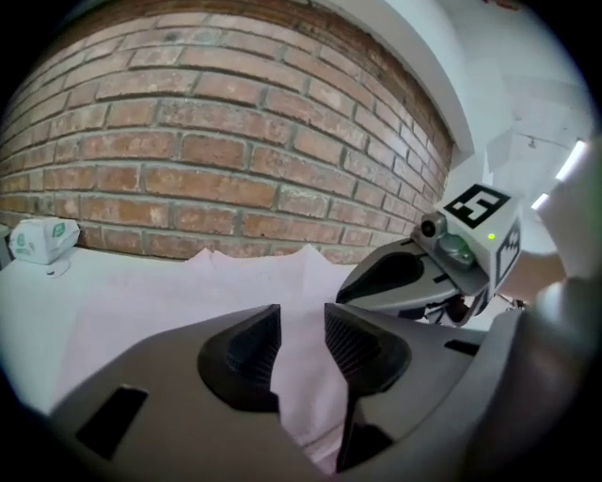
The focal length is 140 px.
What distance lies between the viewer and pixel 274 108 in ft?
0.595

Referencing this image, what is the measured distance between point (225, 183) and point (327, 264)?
0.269 metres

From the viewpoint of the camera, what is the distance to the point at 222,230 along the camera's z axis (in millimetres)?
225

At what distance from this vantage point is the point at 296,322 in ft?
0.556

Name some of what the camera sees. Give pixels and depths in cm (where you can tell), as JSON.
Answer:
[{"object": "small white packet", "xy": [37, 239]}, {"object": "brick wall", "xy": [235, 141], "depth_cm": 18.3}]

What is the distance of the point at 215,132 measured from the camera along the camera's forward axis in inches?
6.52

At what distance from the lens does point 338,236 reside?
0.328 metres

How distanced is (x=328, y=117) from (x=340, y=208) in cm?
18.8

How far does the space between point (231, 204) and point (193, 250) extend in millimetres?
110

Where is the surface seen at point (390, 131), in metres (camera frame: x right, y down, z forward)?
(0.233, -0.277, 0.275)

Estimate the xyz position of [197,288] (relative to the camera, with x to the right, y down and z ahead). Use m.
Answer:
(-0.151, 0.074, 0.173)

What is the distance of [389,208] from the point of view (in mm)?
369

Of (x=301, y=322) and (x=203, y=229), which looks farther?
(x=203, y=229)

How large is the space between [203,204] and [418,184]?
2.008 feet

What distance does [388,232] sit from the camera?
405 millimetres

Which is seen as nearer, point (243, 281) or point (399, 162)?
point (243, 281)

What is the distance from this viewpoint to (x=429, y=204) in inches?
18.58

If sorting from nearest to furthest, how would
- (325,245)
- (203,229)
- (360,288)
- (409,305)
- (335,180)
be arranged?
(409,305) < (360,288) < (203,229) < (335,180) < (325,245)
